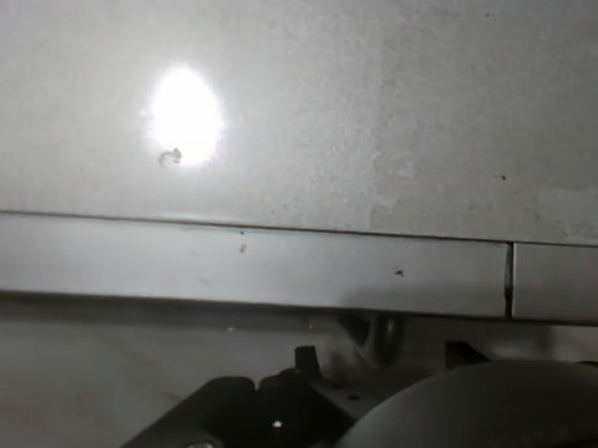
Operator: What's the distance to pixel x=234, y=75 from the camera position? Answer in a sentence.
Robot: Seen from the camera, pixel x=234, y=75 lies at a depth of 16.9cm.
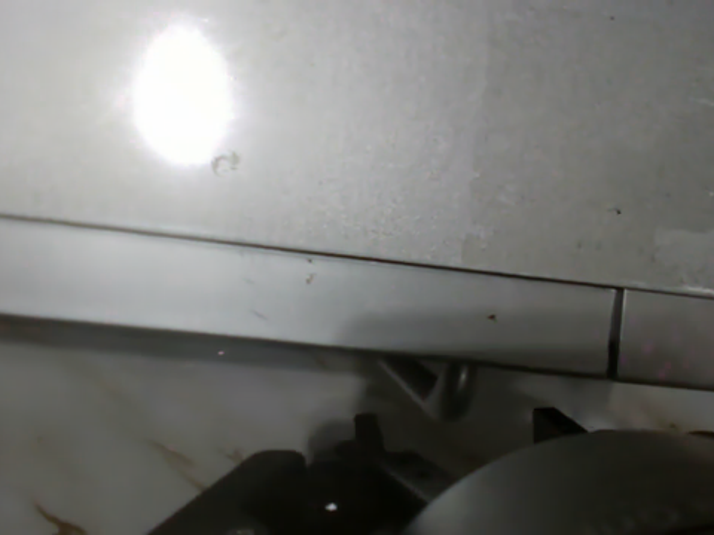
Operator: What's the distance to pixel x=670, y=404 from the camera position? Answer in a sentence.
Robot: Seen from the camera, pixel x=670, y=404 lies at a depth of 46.8cm.
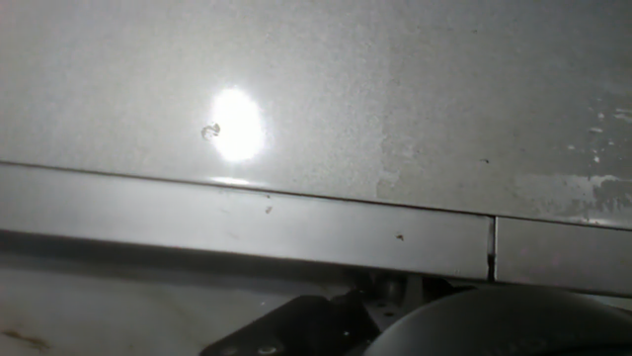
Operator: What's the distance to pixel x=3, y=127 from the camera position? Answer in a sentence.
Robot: Seen from the camera, pixel x=3, y=127 lies at a depth of 15.8cm.
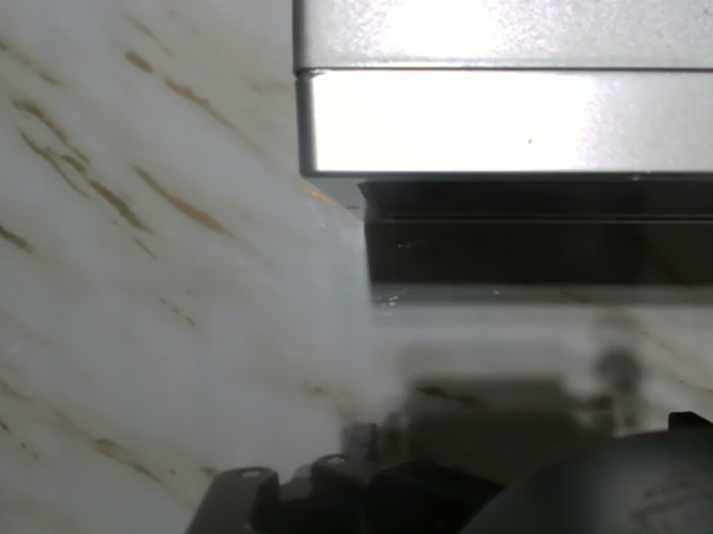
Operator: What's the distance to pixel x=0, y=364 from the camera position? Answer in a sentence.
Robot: Seen from the camera, pixel x=0, y=364 lies at a depth of 44.3cm.
